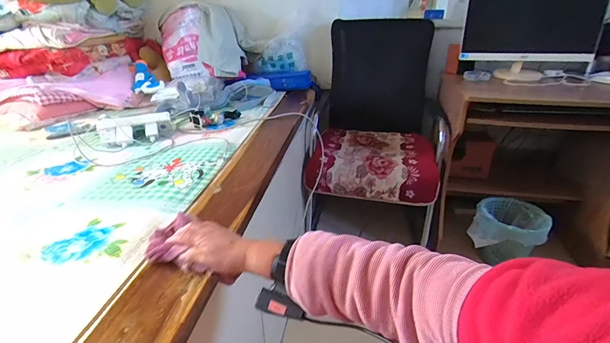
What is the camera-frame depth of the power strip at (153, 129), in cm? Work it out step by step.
Edges: (96, 131), (173, 128)
Physical span across the view ≈ 25.5 cm
Apparent span = √((173 - 96)² + (131 - 128)²) = 77 px
Focal length ≈ 330 px
Depth = focal length · physical span / apparent span = 330 · 25.5 / 77 = 109.3 cm
